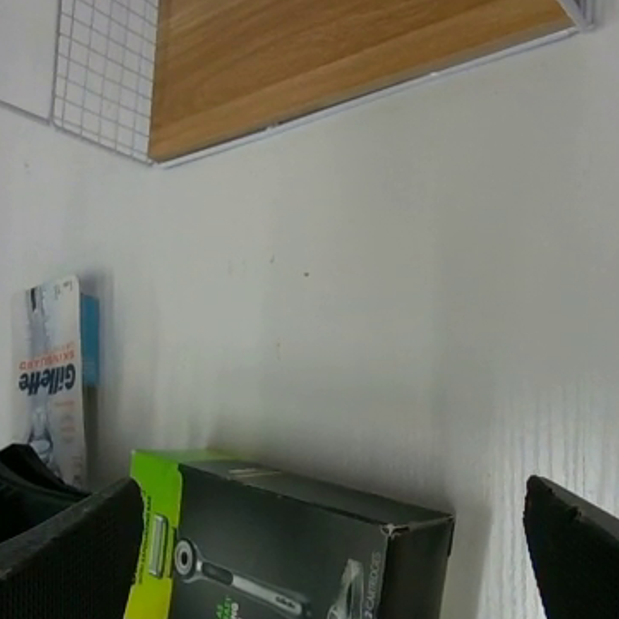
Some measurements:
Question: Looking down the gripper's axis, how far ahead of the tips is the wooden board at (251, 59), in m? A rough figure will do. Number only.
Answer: 0.33

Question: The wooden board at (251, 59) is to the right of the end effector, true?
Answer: no

